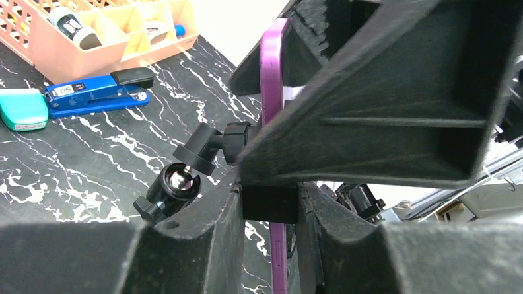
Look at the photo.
If a robot misplaced the blue stapler onto the teal eraser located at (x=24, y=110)'s location, which direction in the image fixes it, left or right?
right
To start with the leftmost of the two items in the image, which should the arm pick up, the teal eraser or the blue stapler?
the teal eraser
